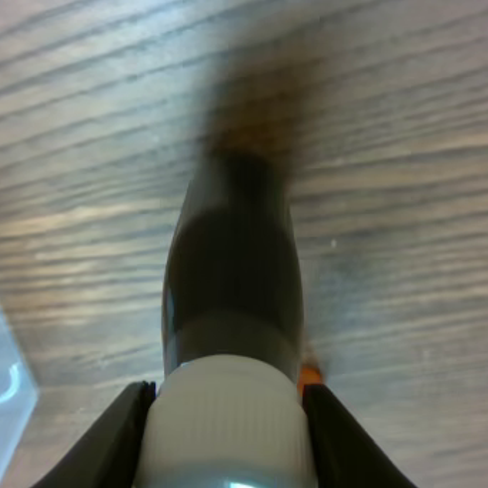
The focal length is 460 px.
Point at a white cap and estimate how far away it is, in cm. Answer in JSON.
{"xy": [226, 441], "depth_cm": 6.9}
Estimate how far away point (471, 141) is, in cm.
16.5
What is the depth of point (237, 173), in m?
0.154
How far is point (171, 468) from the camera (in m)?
0.068
